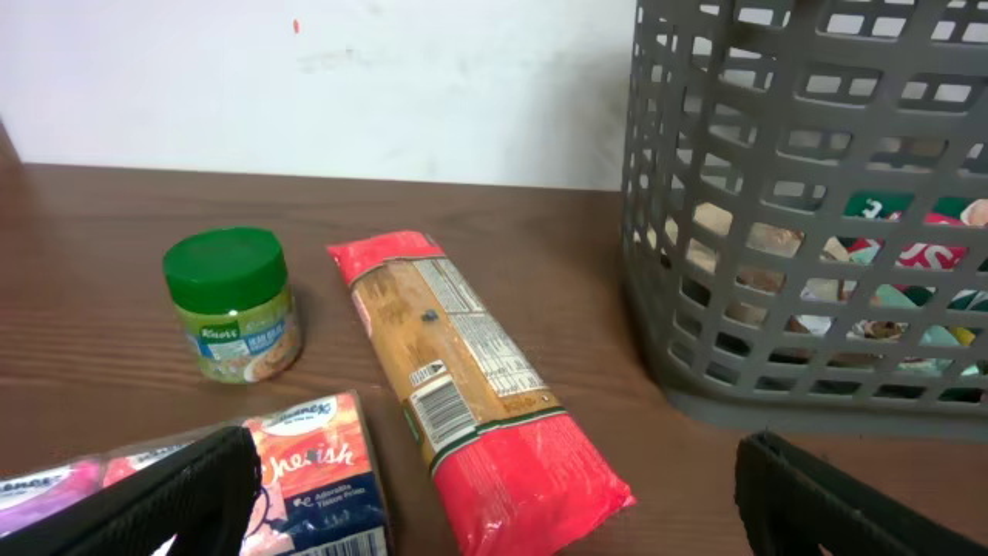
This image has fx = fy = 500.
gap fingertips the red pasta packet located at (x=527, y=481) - 15.9cm.
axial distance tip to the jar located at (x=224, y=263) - 19.4cm.
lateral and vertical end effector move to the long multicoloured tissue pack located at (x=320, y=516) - 7.0cm to the left and 10.1cm down.
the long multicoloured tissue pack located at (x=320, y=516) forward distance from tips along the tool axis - 6.6cm.
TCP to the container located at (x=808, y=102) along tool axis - 13.2cm.
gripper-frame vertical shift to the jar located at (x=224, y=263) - 4.7cm down.
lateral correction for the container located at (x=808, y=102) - Right.
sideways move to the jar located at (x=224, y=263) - 15.9cm to the left.
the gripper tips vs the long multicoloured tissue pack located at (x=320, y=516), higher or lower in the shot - Higher.
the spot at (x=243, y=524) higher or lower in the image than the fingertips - Lower.
